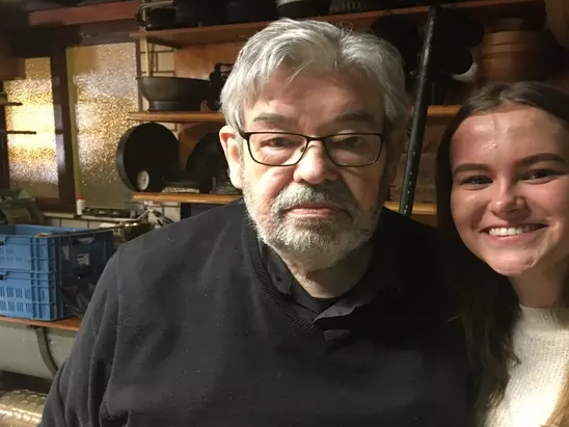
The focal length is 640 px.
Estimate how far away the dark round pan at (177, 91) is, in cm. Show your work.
Endpoints: (139, 90), (208, 91)
Physical span ~ 30.3 cm
Apparent span = sqrt((208 - 139)**2 + (91 - 90)**2) = 69 px
Distance from the camera = focal length * physical span / apparent span = 640 * 30.3 / 69 = 281.0 cm
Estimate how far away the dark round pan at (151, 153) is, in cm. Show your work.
Endpoints: (147, 122), (147, 192)
Physical span ~ 32.2 cm
Apparent span = 192 - 122 = 70 px
Distance from the camera = focal length * physical span / apparent span = 640 * 32.2 / 70 = 294.4 cm
